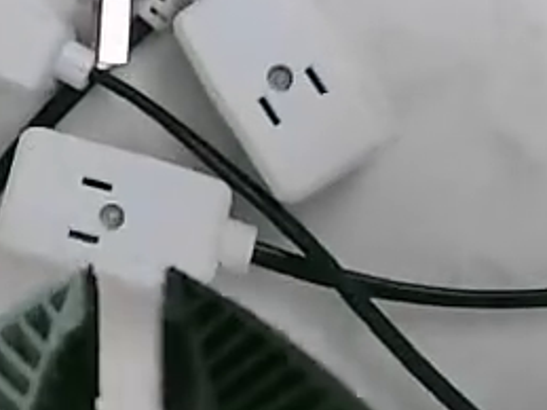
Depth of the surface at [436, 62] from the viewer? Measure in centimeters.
20.6 cm

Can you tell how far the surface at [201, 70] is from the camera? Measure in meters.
0.192 m

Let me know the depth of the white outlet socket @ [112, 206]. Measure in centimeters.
19.8 cm

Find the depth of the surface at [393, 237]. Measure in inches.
8.4 in

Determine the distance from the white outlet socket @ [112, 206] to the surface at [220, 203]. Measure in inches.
0.9 in

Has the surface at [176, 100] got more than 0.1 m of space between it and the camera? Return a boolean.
true

